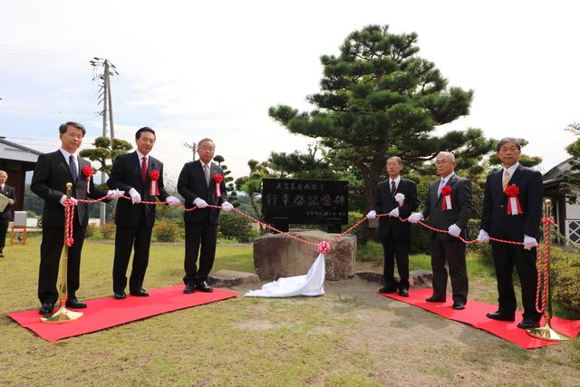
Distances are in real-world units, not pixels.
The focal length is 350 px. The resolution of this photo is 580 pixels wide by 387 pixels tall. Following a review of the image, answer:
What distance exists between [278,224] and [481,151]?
454cm

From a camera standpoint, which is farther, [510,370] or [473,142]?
[473,142]

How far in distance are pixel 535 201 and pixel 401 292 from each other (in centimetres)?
185

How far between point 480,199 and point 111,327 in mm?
15358

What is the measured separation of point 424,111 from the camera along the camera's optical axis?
657 centimetres

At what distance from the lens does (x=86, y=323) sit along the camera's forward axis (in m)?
2.86

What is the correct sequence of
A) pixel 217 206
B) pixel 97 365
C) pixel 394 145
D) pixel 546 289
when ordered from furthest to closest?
1. pixel 394 145
2. pixel 217 206
3. pixel 546 289
4. pixel 97 365

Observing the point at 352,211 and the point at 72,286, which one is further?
the point at 352,211

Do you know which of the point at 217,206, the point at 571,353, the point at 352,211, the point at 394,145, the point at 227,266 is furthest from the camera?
the point at 352,211

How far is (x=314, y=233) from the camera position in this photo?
5500 millimetres

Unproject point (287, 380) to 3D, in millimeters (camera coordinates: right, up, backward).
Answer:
(-13, -1044, -1956)

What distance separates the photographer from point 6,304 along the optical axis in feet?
11.3

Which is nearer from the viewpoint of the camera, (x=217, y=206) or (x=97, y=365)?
(x=97, y=365)

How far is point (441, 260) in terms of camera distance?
13.1ft

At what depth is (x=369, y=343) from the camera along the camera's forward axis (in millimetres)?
2572

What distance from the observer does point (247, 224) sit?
44.9ft

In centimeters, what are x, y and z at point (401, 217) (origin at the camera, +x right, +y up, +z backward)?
(135, -29, -426)

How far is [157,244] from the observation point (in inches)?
411

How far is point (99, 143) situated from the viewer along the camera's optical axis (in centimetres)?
1523

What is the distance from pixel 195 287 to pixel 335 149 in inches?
196

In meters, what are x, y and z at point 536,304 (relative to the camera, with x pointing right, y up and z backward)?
(2.11, -0.95, -2.99)

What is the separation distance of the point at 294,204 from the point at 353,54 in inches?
165

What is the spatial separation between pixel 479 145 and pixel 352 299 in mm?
5064
